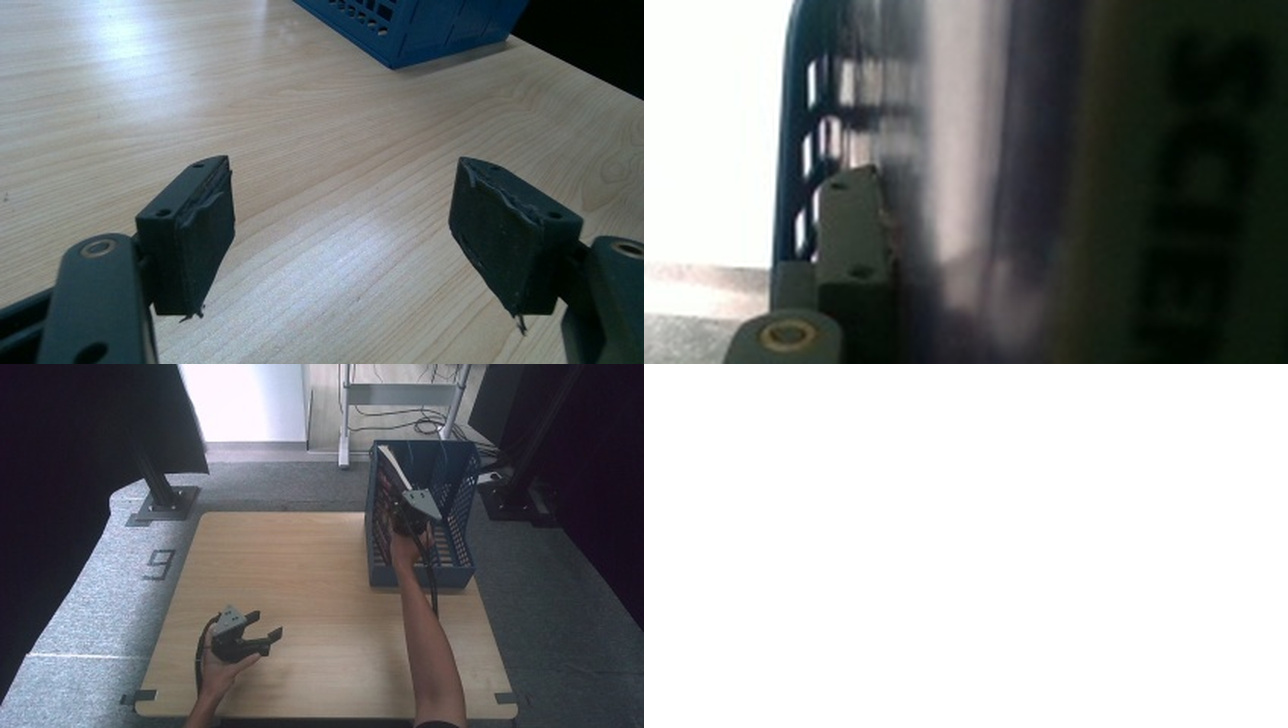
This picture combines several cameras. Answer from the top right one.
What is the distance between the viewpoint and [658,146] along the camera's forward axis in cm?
161.6

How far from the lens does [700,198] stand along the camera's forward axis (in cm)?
166.3

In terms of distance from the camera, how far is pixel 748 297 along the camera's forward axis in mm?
1694

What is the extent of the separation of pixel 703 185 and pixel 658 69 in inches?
11.84

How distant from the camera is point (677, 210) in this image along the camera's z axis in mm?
1676

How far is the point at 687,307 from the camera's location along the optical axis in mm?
1627

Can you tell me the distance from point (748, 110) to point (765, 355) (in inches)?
62.87

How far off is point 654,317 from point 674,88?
0.548m

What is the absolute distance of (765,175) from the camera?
163.9 cm

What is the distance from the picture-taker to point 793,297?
3.66 inches

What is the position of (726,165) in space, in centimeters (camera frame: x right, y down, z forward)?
(-58.1, -3.9, 163.1)

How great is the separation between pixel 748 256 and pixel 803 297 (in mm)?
1712

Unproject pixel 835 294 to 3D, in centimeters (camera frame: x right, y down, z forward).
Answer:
(-1.7, 1.4, 8.7)

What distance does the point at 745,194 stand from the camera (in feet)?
5.432

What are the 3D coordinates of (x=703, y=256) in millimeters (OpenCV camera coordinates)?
(-673, 191, 1718)

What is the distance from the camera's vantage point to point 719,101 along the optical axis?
1.575 m
